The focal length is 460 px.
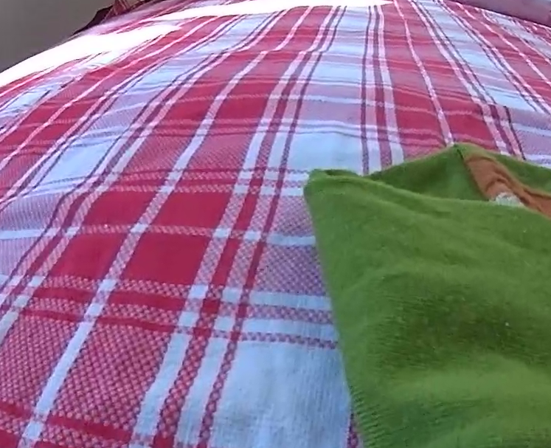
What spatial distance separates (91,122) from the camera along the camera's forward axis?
34.8 centimetres

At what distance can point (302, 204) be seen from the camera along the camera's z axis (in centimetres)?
22.6

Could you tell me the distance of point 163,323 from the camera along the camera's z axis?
0.539 feet

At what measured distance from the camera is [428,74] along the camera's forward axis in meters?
0.417

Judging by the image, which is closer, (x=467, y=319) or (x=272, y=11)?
(x=467, y=319)

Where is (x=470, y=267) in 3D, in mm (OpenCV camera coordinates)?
(66, 12, 143)

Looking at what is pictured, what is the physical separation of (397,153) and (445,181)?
5.2 cm

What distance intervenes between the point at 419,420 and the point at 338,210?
0.089 meters

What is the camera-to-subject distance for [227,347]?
154 mm

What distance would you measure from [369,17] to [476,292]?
709 mm

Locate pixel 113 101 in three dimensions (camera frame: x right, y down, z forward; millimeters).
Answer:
(-143, -117, 383)

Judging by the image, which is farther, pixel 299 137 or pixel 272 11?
pixel 272 11

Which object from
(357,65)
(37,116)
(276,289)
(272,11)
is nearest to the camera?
(276,289)

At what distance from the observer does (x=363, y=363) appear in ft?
0.410

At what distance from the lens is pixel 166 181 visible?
0.832ft

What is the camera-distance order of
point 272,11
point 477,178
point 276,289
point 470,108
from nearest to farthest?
point 276,289 < point 477,178 < point 470,108 < point 272,11

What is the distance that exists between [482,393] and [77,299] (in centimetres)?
15.9

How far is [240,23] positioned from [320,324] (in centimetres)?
66.3

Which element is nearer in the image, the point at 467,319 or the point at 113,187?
the point at 467,319

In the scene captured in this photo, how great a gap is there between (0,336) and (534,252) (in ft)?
0.719

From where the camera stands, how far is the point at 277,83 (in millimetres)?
370

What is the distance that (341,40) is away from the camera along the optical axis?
56.6 cm

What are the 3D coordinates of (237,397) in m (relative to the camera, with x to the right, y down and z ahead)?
(-0.012, 0.055, 0.137)
